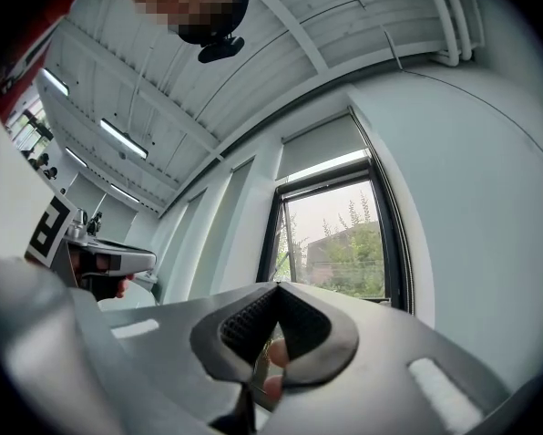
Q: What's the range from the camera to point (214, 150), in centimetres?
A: Around 177.8cm.
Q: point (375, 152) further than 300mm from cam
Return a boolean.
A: True
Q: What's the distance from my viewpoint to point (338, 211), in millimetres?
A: I'd say 868mm.
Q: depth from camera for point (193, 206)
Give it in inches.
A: Looks like 96.9in.
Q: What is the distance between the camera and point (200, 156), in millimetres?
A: I'd say 2117mm.
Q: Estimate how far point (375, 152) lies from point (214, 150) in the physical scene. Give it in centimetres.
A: Close to 191.2cm.
